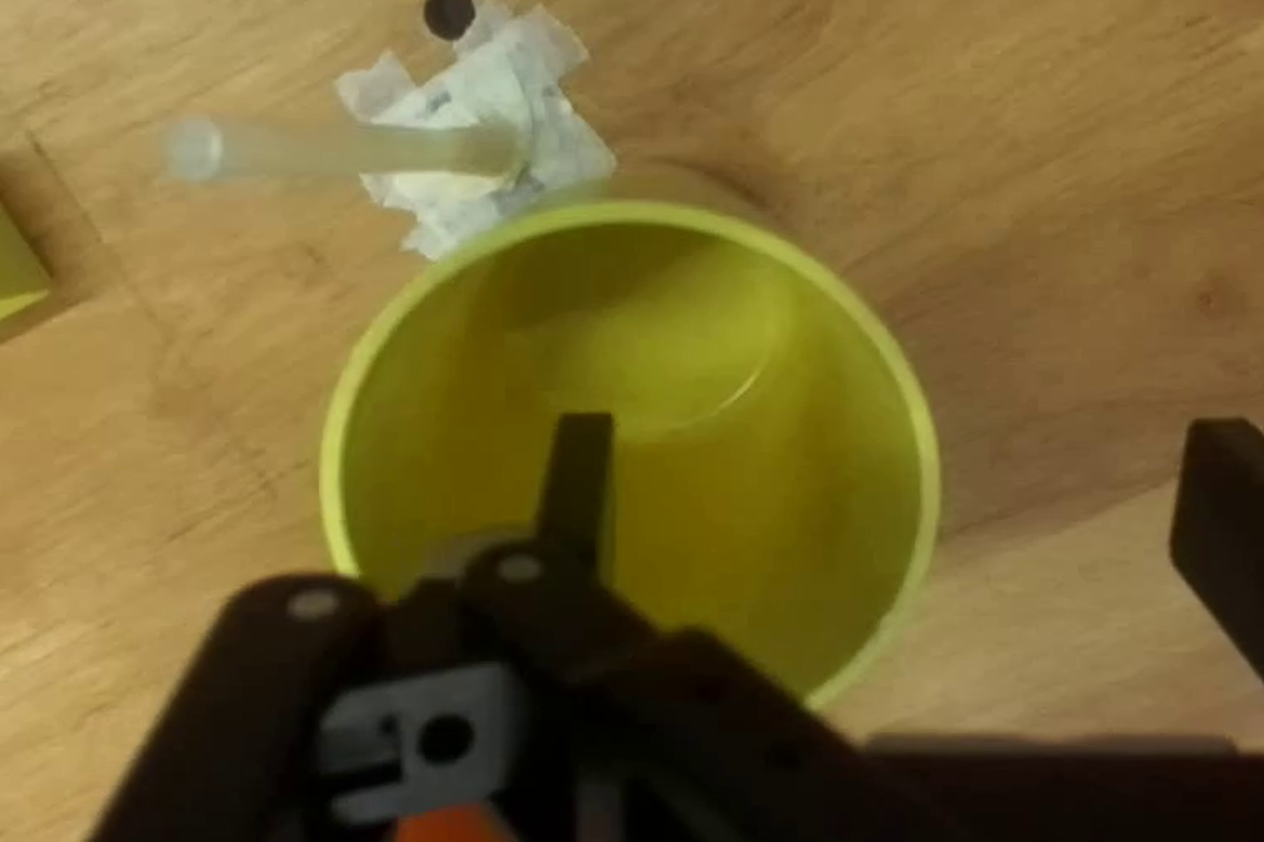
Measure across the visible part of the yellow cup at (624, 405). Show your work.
True span ≈ 7.3 cm
Edges: (360, 339), (937, 485)
Apparent span = √((937 − 360)² + (485 − 339)²) = 595 px
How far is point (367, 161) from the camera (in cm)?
16.7
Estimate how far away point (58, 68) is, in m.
0.22
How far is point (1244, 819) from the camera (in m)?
0.09
